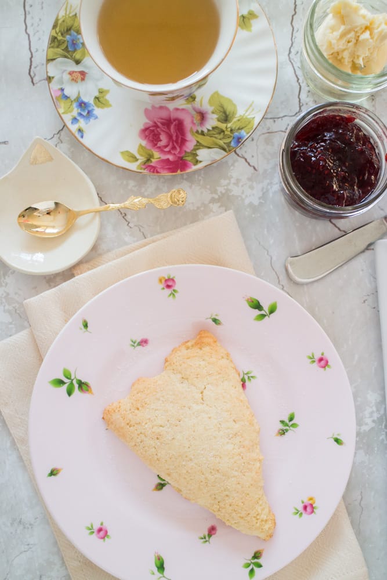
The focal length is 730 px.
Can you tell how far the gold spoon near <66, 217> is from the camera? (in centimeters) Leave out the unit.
45.9
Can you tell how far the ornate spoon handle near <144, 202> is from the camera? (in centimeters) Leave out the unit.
46.1
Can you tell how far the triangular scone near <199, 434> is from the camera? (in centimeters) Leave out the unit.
43.8
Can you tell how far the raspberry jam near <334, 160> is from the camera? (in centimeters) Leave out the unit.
44.2
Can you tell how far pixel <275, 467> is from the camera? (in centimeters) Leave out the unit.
45.5
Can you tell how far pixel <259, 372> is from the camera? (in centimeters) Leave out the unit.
46.0
